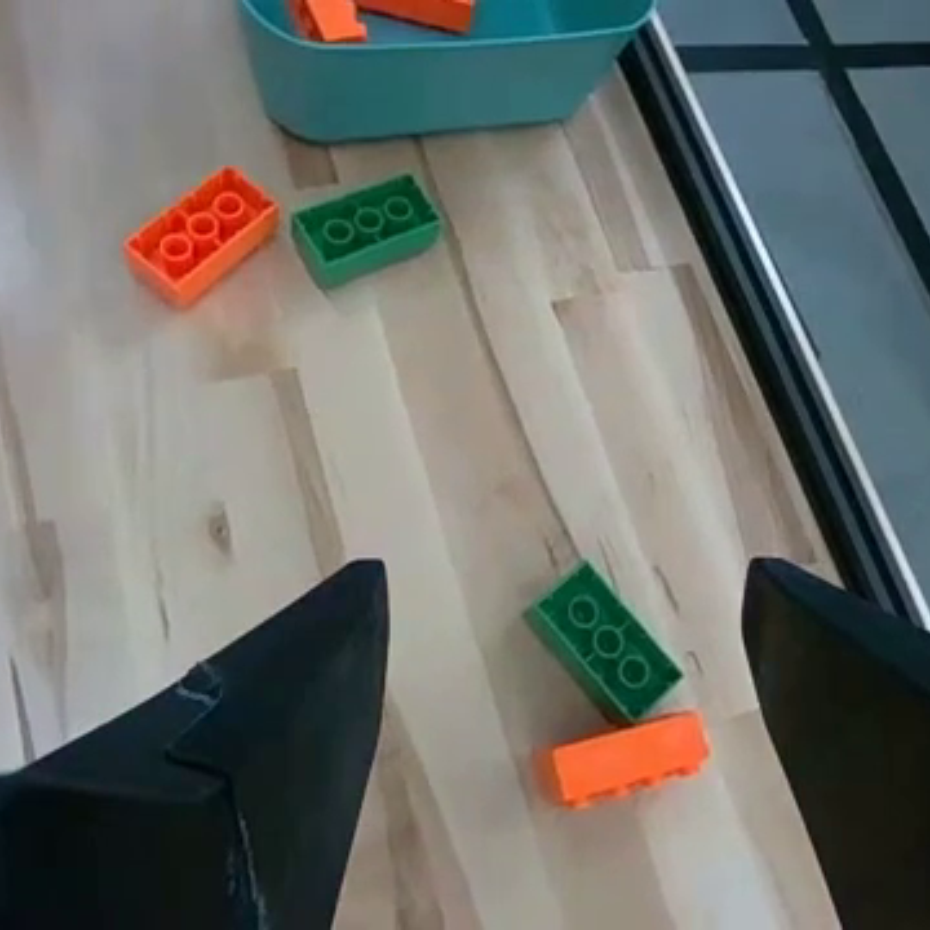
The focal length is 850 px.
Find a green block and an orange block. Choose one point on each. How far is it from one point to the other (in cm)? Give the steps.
Green block: at (590, 629), depth ~ 36.0 cm
Orange block: at (192, 244), depth ~ 37.3 cm
Gap in the image plane ~ 24.3 cm
Depth gap = 37.3 - 36.0 = 1.3 cm
Distance = sqrt(gap in the image plane**2 + depth gap**2) = sqrt(24.3**2 + 1.3**2) = 24.3 cm
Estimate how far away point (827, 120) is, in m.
1.762
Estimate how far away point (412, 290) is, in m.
0.413
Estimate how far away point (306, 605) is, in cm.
8.9
